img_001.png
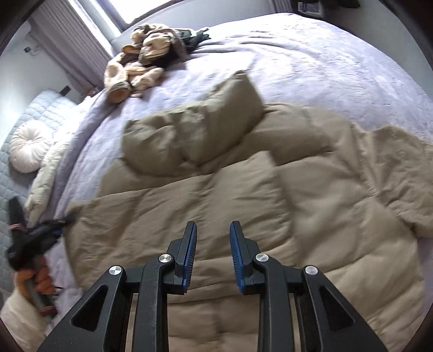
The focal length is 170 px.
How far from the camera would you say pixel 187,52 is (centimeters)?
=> 47.9 centimetres.
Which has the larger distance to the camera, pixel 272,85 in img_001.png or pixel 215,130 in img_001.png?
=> Pixel 272,85 in img_001.png.
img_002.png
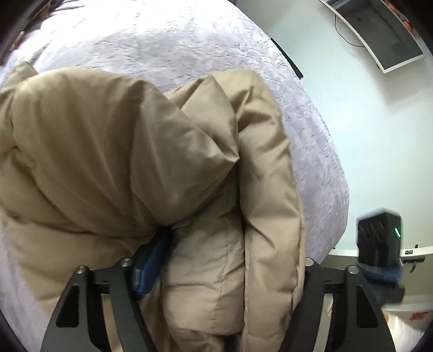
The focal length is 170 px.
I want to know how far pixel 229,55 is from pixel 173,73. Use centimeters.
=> 20.7 centimetres.
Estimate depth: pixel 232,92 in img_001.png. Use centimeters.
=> 18.0 centimetres.
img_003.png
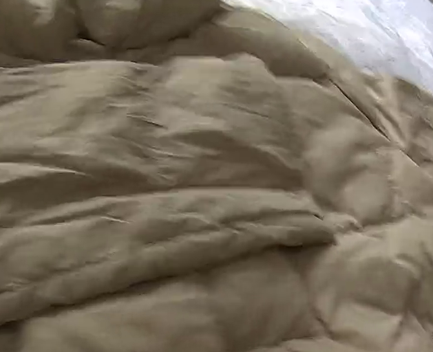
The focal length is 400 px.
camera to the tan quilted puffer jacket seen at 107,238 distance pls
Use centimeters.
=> 16.7 centimetres.
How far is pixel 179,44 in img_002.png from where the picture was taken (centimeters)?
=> 32.3 centimetres.
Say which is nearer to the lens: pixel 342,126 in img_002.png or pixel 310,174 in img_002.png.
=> Pixel 310,174 in img_002.png.
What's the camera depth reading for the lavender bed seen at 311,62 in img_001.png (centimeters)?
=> 26.9 centimetres.
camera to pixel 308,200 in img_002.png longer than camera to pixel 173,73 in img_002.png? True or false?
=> True.
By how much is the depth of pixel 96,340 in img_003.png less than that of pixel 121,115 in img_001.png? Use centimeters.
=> 32.8 centimetres.
